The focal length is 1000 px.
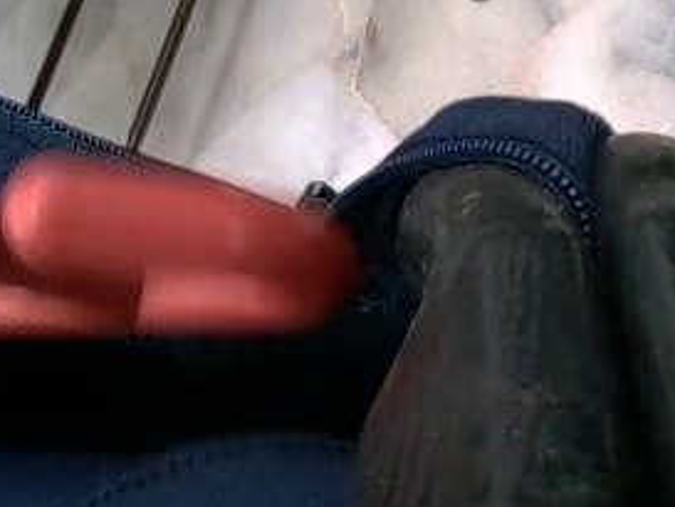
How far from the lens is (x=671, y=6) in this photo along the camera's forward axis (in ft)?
2.767

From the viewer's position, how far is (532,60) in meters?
0.931

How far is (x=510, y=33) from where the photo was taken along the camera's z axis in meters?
0.959

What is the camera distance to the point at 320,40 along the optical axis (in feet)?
3.777

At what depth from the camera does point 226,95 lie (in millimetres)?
1237

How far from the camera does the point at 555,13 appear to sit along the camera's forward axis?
3.054ft

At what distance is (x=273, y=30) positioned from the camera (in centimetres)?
121.8
